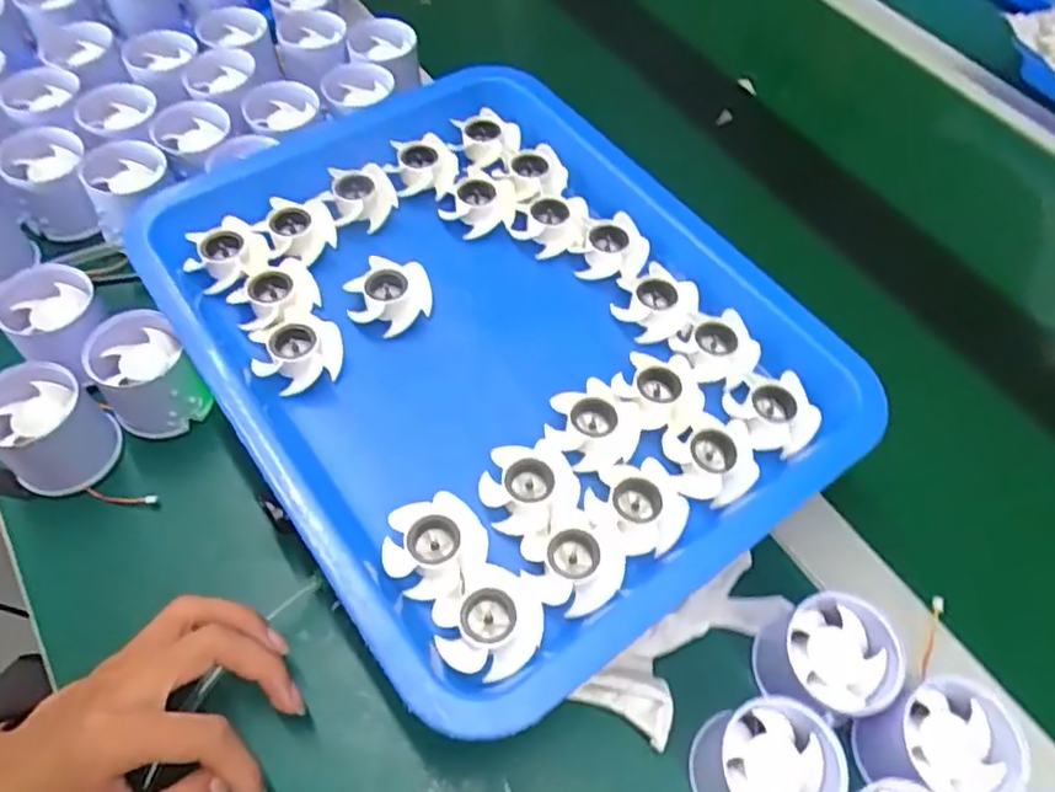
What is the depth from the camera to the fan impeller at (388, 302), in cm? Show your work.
Edge pixels: (343, 289), (432, 289)
Real size across the view ≈ 4.8 cm
Size in the image = 432 - 343 = 89 px
Focal length ≈ 730 px
Depth = focal length × real size / size in the image = 730 × 4.8 / 89 = 39.4 cm
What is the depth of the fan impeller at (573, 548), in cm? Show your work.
Edge pixels: (536, 586), (618, 530)
Real size across the view ≈ 4.4 cm
Size in the image = √((618 - 536)² + (586 - 530)²) = 99 px
Depth = focal length × real size / size in the image = 730 × 4.4 / 99 = 32.4 cm
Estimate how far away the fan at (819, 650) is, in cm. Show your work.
Edge pixels: (752, 658), (904, 658)
Real size across the view ≈ 7.3 cm
Size in the image = 904 - 752 = 152 px
Depth = focal length × real size / size in the image = 730 × 7.3 / 152 = 35.1 cm
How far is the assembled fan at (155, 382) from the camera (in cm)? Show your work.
Edge pixels: (110, 317), (181, 435)
Real size across the view ≈ 7.7 cm
Size in the image = √((181 - 110)² + (435 - 317)²) = 138 px
Depth = focal length × real size / size in the image = 730 × 7.7 / 138 = 40.7 cm
